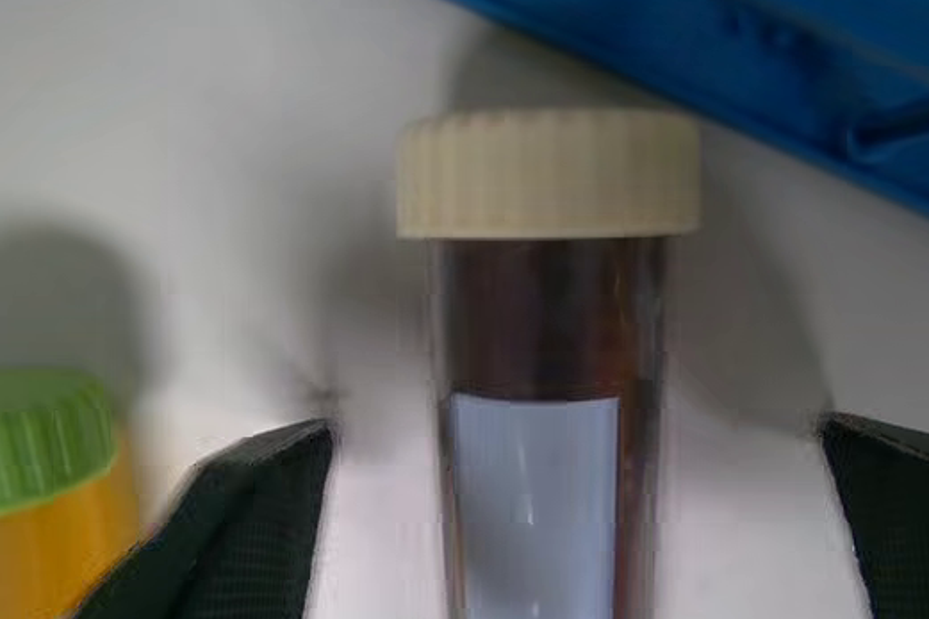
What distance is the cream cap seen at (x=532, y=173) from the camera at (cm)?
approximately 7.3 cm
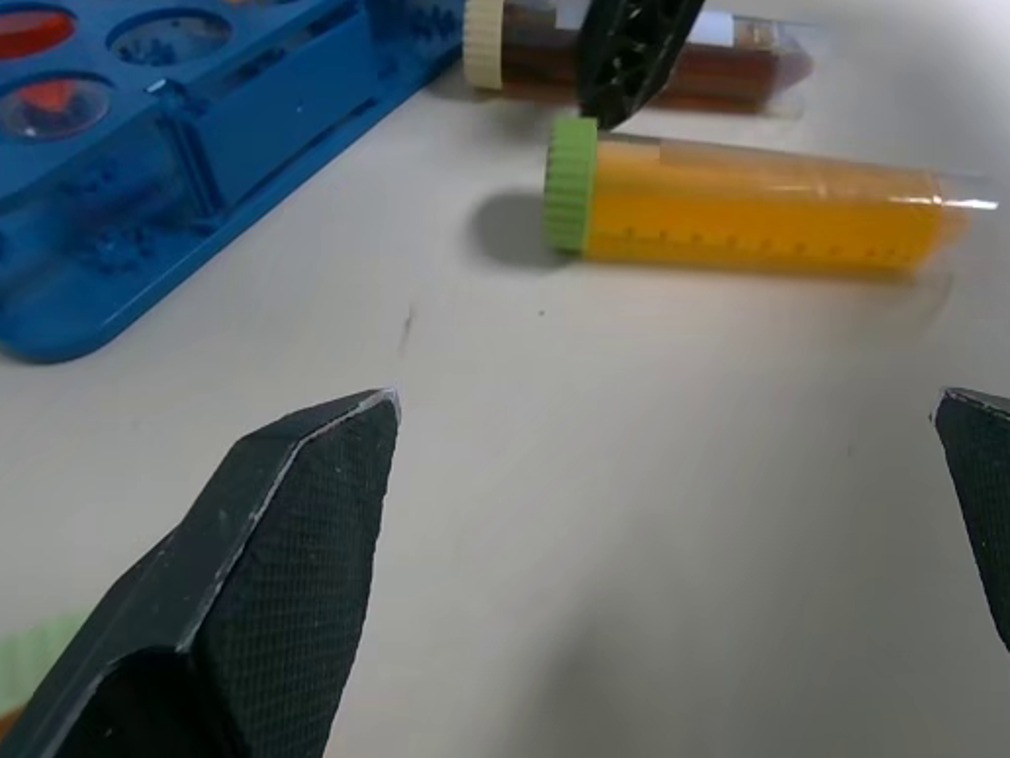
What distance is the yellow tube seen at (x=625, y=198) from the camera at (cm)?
approximately 19.4 cm
